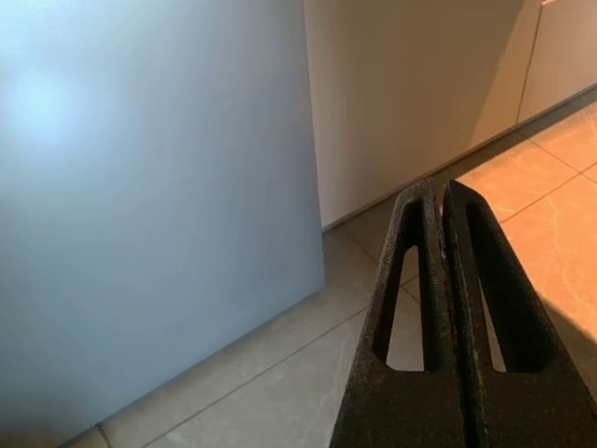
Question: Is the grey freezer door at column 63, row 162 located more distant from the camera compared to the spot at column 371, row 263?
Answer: No

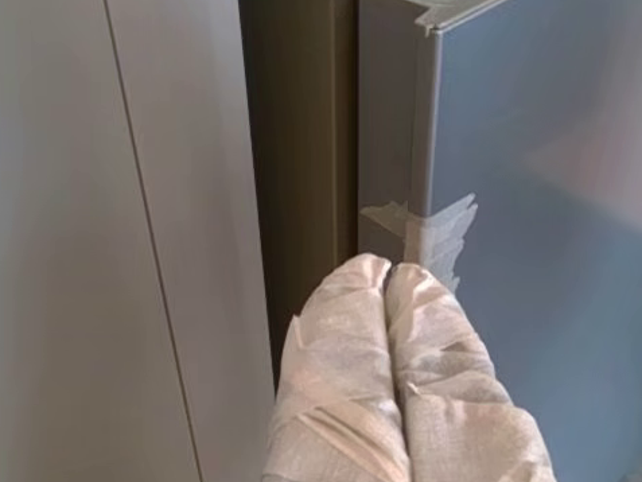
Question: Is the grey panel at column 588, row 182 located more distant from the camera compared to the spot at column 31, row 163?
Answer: Yes

